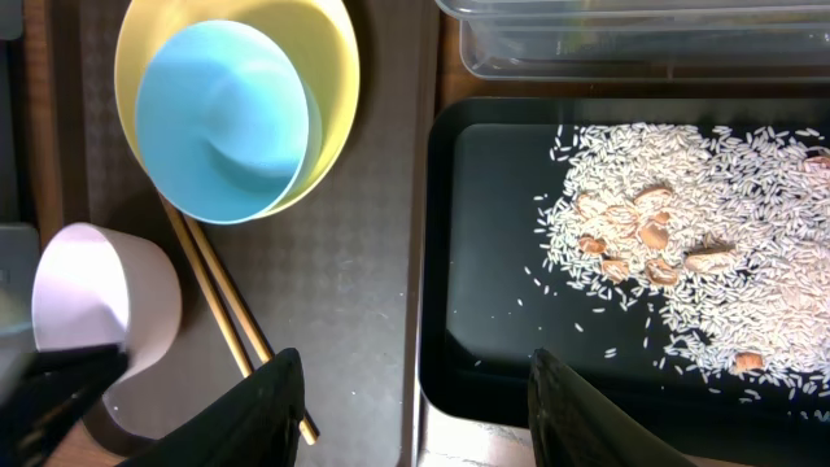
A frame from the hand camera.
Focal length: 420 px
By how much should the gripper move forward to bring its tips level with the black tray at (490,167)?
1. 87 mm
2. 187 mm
2
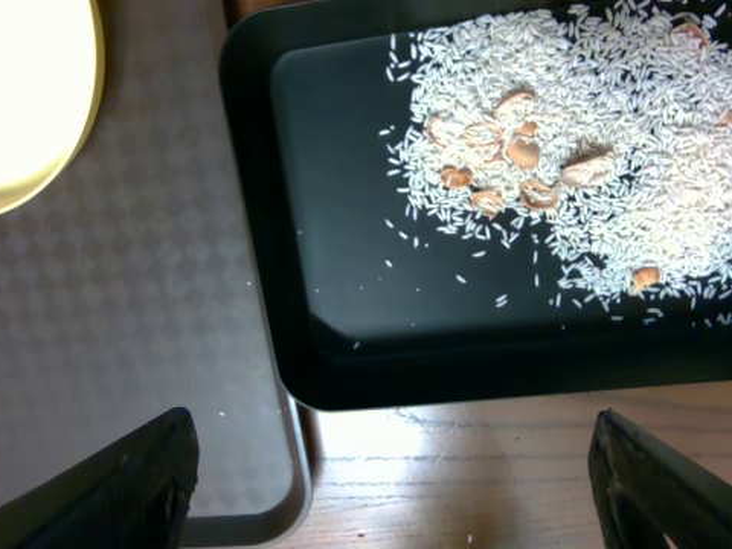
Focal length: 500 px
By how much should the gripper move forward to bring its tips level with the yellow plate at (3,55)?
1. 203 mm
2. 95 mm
1
